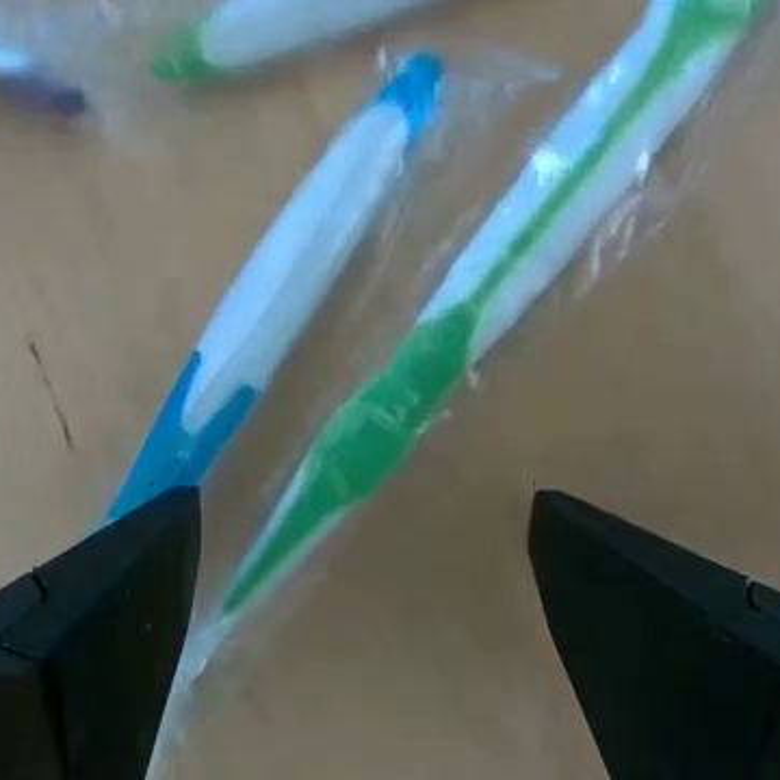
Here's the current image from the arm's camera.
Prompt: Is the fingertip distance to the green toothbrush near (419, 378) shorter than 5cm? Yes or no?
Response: Yes

